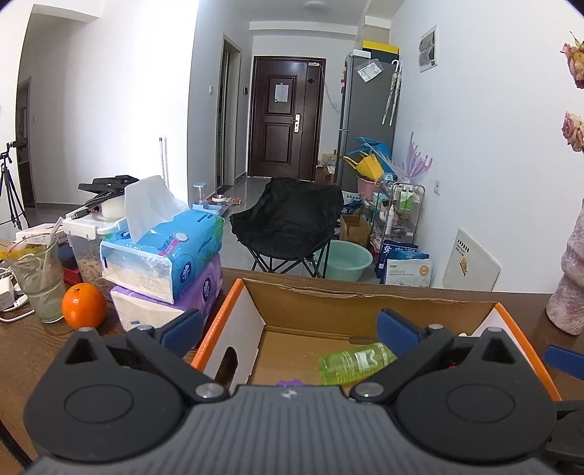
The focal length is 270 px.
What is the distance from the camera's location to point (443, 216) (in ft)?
4.699

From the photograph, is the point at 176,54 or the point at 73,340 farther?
the point at 176,54

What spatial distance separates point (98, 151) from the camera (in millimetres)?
2315

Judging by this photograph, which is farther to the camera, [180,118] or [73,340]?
[180,118]

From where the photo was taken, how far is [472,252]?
1.073 metres

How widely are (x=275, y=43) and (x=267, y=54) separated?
0.743 ft

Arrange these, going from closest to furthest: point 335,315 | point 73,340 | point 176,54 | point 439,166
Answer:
point 73,340
point 335,315
point 439,166
point 176,54

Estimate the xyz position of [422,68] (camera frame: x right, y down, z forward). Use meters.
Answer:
(1.039, -1.382, 1.643)

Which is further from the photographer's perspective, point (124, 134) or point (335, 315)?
point (124, 134)

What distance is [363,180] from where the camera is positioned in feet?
7.962

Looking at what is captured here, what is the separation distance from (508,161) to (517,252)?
378mm

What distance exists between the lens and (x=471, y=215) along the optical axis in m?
1.128

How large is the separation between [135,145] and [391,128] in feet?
8.468

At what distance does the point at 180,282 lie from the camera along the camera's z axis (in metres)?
0.252

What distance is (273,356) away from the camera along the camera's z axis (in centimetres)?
27.9

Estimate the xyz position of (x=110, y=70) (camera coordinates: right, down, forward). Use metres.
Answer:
(-1.873, -1.797, 1.939)

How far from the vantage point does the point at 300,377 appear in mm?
256

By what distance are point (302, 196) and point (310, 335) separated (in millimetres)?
1292

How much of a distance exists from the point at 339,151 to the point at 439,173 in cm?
143.8

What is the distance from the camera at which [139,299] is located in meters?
0.250

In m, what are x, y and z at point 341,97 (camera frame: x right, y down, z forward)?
(0.788, -2.291, 3.796)

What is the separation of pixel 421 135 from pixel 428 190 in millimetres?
482

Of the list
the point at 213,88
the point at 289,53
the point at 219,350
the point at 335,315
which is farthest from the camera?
the point at 289,53
